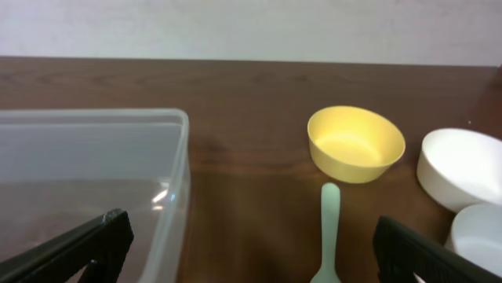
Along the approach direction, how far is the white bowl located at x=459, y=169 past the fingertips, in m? 0.217 m
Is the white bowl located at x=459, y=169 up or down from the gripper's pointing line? down
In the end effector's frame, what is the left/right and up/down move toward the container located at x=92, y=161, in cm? left by 18.7 cm, then down by 7.7 cm
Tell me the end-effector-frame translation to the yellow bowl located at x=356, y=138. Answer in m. right by 0.160 m, then down by 0.084 m, then forward by 0.277 m
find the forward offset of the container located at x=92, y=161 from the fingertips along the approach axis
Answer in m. 0.191 m
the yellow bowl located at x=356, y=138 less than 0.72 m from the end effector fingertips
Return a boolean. true
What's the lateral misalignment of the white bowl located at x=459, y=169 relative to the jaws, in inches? right by 10.9 in
